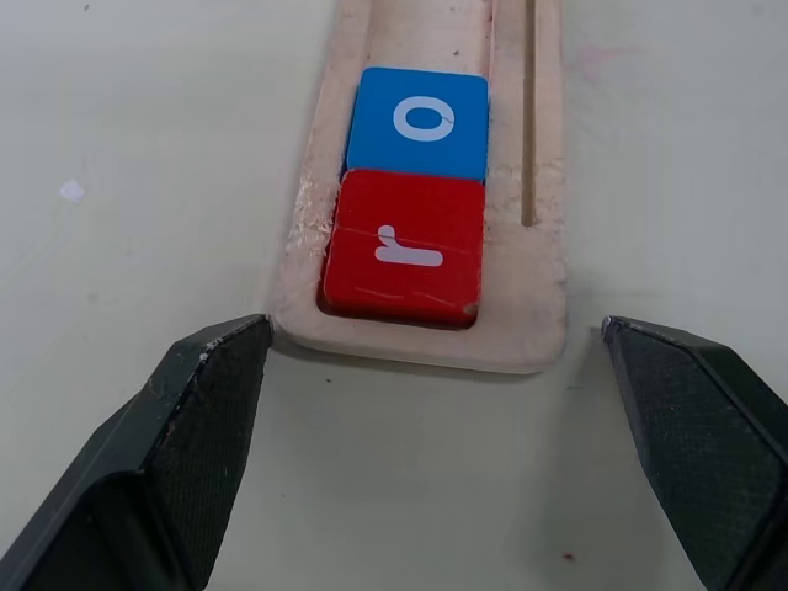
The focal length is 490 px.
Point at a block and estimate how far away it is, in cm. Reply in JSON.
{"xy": [420, 122], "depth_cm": 11.0}
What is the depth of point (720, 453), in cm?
6.7
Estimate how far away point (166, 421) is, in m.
0.061
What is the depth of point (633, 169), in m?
0.117
